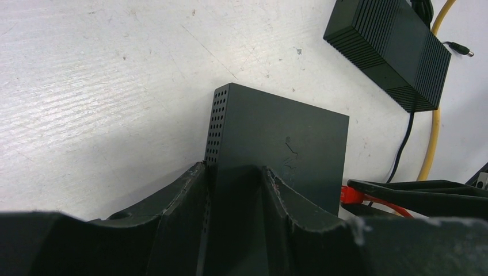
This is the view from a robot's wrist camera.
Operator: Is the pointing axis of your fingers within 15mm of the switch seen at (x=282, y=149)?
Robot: No
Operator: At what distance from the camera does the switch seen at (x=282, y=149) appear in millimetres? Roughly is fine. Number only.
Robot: 159
